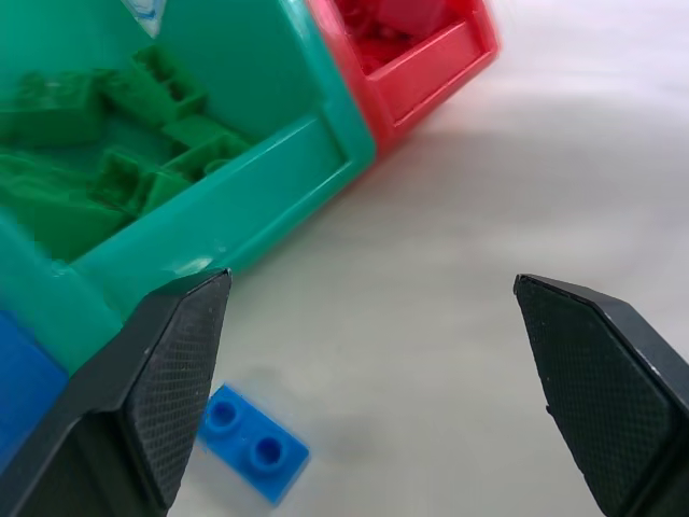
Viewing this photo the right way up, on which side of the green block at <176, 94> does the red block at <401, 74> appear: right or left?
Right
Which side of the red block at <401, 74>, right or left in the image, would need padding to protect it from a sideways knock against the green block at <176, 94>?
Left
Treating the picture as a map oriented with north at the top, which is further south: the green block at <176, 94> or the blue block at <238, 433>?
The blue block
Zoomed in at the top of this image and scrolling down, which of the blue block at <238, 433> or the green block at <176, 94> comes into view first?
The green block
